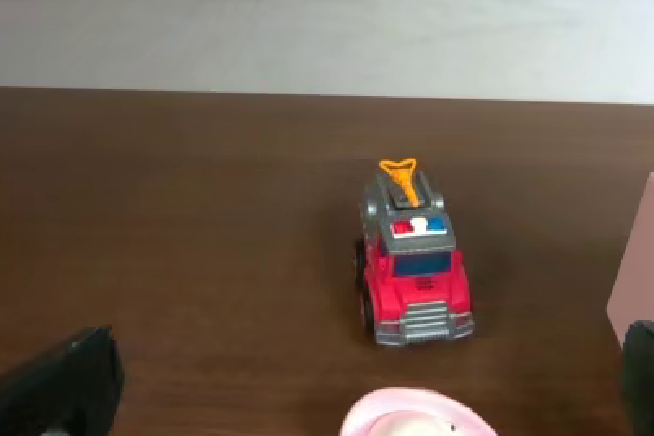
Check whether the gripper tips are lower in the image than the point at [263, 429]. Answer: No.
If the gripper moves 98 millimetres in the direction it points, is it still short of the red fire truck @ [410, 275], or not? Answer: Yes.
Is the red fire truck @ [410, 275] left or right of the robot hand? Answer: right
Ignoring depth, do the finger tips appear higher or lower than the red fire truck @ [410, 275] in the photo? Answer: Lower.
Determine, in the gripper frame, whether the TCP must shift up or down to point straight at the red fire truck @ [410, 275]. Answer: Down.
